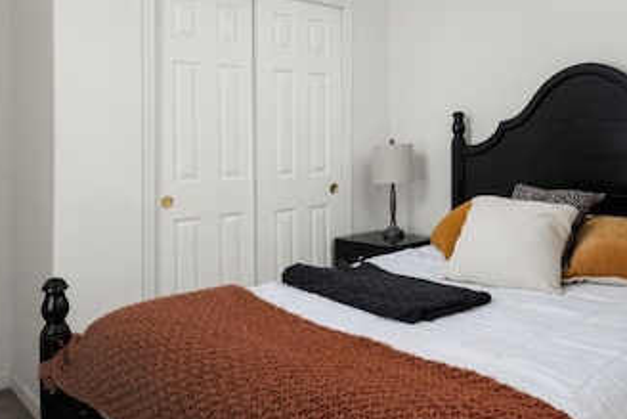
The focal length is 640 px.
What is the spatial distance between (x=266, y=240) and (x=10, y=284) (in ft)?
4.26

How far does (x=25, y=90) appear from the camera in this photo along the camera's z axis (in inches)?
126

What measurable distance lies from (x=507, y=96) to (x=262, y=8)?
1.42 m

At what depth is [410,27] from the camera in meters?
3.91

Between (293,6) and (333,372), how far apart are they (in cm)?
254

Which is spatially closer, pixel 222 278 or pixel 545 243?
pixel 545 243

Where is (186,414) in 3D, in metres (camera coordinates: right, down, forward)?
(-0.28, 0.46, 1.58)

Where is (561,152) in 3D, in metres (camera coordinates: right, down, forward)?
(1.22, -0.28, 3.04)

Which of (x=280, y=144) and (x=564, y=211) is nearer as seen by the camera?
(x=564, y=211)

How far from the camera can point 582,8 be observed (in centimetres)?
299

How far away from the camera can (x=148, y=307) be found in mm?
2191

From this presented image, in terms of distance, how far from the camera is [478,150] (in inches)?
136

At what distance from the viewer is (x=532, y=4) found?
10.5ft

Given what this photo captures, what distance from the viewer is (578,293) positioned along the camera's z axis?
7.46ft

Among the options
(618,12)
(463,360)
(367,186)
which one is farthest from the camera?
(367,186)

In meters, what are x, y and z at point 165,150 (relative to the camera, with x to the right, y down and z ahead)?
(-0.71, -0.30, 3.22)

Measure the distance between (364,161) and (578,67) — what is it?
57.8 inches

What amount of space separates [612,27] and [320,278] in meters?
1.84

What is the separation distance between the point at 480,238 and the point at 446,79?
1496 millimetres

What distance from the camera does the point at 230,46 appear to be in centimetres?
339

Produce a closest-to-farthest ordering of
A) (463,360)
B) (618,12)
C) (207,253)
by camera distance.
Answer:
(463,360), (618,12), (207,253)

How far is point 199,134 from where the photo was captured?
131 inches

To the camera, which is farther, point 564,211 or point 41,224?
point 41,224
